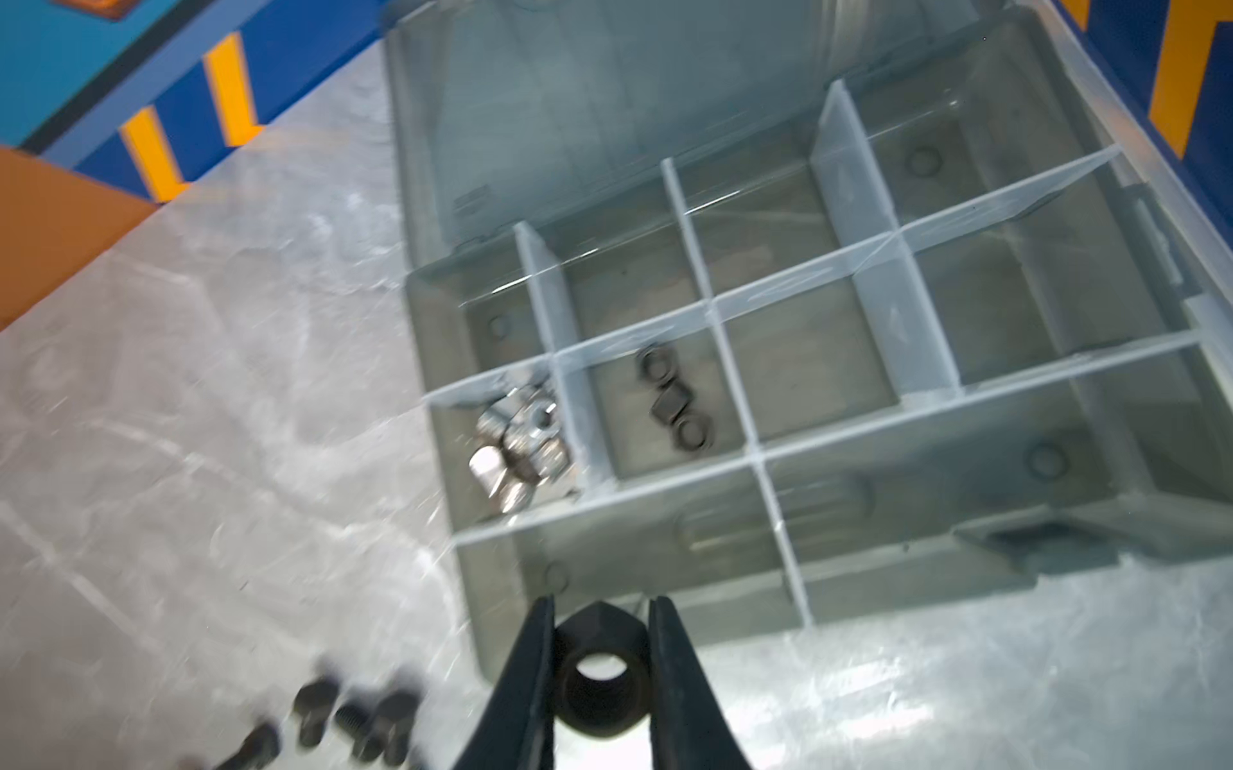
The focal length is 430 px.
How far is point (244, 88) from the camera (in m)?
0.309
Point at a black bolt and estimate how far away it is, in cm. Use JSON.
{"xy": [318, 693], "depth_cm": 26.6}
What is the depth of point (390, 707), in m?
0.253
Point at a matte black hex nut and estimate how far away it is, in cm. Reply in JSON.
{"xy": [601, 707], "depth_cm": 6.9}
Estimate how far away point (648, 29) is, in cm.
25.7
